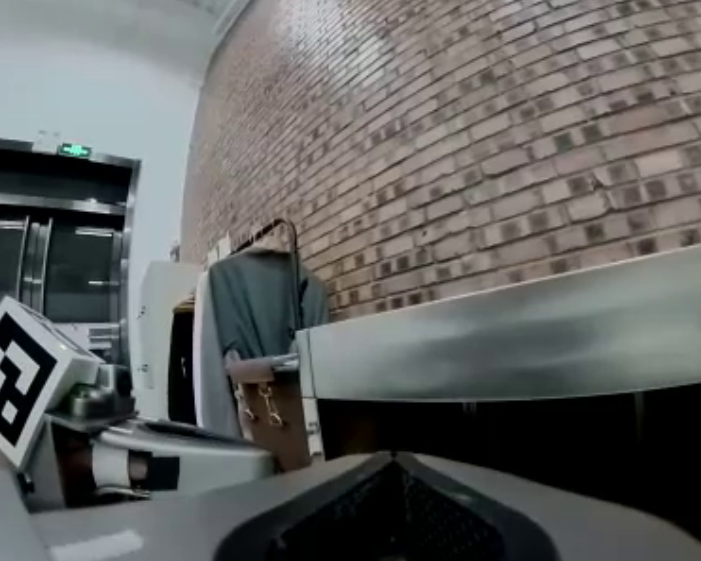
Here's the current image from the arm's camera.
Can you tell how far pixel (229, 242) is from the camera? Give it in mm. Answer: Approximately 1884 millimeters.
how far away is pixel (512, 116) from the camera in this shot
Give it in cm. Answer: Its depth is about 64.0 centimeters.
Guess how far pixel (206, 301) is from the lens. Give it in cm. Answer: About 75.4 centimeters.
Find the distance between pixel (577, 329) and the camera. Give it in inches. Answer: Around 5.2 inches.
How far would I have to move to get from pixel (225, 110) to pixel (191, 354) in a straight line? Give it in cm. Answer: They're about 222.8 centimeters apart.
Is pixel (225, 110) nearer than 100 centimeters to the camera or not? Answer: Nope.
